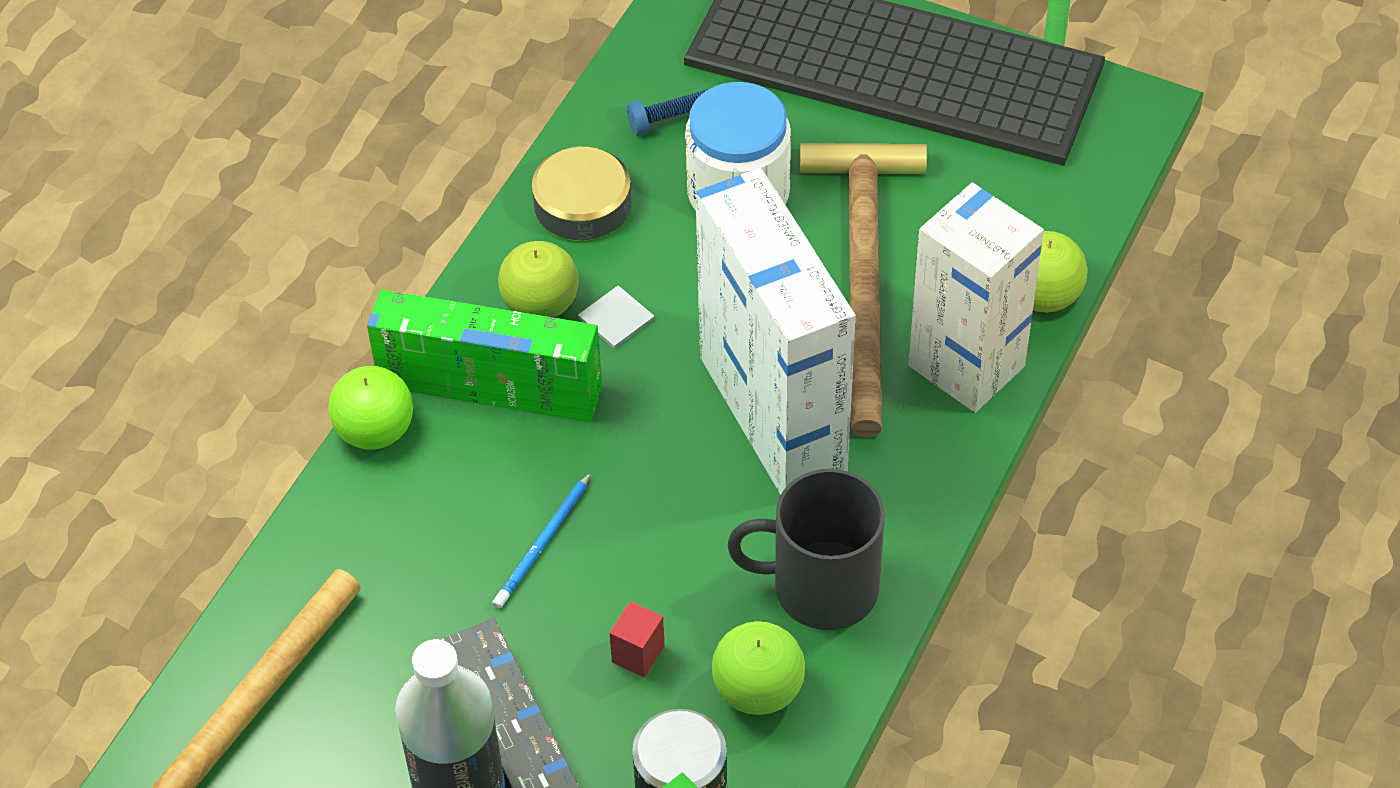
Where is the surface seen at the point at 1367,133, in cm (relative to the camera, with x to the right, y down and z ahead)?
(86.8, -33.9, 342.2)

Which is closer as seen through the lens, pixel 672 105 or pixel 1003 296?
pixel 1003 296

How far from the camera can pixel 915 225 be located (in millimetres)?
2278

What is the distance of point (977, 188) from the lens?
2.067 m

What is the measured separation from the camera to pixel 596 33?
3.552 metres

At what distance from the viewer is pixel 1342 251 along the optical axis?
10.846 feet

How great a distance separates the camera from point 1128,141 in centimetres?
233.2

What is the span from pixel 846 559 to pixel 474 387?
0.375 m

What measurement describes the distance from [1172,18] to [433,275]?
1065 millimetres

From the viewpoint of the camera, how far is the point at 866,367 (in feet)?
7.074

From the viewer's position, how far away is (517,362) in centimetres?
211.3

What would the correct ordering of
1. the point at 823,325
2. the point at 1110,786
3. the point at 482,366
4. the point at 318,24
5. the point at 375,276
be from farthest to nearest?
the point at 318,24
the point at 375,276
the point at 1110,786
the point at 482,366
the point at 823,325

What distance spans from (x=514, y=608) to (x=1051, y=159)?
642 mm

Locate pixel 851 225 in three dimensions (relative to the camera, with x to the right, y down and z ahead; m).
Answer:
(0.130, -0.144, 2.254)

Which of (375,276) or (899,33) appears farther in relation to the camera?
(375,276)

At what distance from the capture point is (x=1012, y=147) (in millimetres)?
2319

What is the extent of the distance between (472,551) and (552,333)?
18.6 centimetres

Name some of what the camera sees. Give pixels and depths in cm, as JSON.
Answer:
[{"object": "box", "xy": [974, 296], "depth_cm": 204.9}]
